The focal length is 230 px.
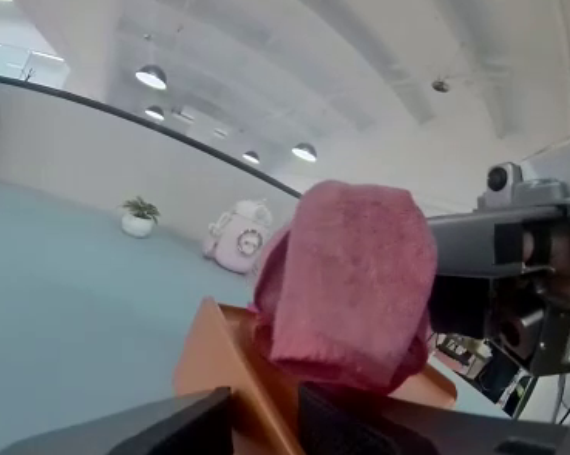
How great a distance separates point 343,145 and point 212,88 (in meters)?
3.139

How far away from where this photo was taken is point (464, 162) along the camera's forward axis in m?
3.173

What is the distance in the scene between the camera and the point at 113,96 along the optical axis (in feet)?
14.008

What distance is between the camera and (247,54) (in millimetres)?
3740

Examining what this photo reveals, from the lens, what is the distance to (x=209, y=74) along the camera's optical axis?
172.02 inches

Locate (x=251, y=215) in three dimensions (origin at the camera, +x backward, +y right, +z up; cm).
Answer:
(-48.7, -7.1, 2.7)

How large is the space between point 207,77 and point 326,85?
2.459 meters

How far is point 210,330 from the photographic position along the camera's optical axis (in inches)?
4.93

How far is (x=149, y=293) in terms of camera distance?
0.259 metres

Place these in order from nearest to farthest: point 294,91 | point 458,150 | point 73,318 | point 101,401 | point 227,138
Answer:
point 101,401 < point 73,318 < point 458,150 < point 294,91 < point 227,138

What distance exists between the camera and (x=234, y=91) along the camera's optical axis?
4.754 meters

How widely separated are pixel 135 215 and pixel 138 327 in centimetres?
29.4

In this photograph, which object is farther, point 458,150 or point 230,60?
point 230,60

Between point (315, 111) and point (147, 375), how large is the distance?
17.396 ft

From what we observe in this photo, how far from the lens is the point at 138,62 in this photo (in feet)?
13.320

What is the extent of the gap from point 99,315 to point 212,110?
6.183 m

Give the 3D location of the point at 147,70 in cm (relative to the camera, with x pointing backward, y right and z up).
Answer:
(-293.3, -199.4, 249.3)

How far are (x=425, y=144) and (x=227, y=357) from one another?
4609 millimetres

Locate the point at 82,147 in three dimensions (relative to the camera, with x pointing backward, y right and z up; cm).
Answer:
(-44.0, -47.7, 21.5)

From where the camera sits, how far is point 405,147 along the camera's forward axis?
3990 mm

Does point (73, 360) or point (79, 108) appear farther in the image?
point (79, 108)

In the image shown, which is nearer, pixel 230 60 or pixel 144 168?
pixel 144 168

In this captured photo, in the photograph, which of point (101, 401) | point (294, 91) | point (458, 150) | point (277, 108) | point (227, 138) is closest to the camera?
point (101, 401)
